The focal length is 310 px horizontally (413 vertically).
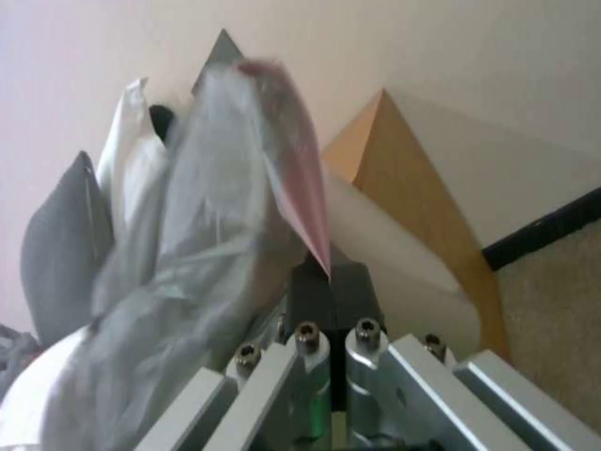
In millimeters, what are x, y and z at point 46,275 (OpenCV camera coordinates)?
(-579, 82, 683)

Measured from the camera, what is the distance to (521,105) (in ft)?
1.927

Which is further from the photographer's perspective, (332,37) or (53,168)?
(53,168)

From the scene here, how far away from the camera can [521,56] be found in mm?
556

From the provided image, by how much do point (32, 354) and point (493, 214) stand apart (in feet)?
3.332

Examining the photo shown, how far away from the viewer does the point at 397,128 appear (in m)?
0.613

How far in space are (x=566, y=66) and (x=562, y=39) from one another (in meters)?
0.037

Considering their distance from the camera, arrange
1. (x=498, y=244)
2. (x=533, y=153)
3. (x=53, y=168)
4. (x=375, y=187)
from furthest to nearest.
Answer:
(x=53, y=168)
(x=498, y=244)
(x=533, y=153)
(x=375, y=187)

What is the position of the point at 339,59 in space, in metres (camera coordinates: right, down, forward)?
(0.082, -0.275, 0.666)

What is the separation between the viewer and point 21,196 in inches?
52.20

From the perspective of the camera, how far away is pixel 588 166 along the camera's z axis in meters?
0.594

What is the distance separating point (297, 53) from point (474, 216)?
0.499 metres

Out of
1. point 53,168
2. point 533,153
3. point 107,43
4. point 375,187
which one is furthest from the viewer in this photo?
point 53,168

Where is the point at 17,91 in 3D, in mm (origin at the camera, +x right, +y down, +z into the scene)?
(-982, -355, 1045)

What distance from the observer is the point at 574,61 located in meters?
0.534

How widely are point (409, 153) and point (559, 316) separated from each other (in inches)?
14.24

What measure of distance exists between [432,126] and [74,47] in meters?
1.004

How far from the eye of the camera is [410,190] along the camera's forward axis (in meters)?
0.538

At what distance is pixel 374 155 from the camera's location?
0.478 metres

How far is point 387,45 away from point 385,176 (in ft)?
0.871

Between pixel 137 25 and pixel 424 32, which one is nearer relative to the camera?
pixel 424 32

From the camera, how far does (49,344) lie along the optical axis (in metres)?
0.667

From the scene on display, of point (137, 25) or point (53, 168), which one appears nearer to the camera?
point (137, 25)
